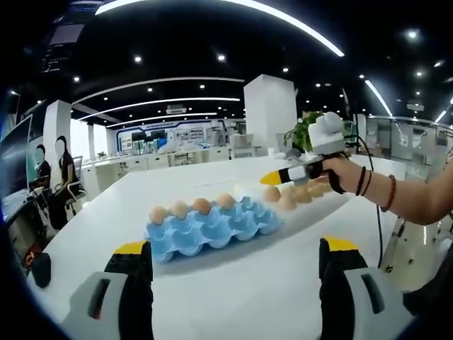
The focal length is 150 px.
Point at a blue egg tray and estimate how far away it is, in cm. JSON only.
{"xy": [185, 236], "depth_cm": 22.1}
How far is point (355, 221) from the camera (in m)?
0.241
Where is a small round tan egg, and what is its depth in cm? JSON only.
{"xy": [272, 195], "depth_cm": 33.5}
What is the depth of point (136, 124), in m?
5.188
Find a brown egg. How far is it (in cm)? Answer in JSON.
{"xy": [202, 205], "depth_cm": 29.3}
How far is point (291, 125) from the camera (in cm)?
371.6
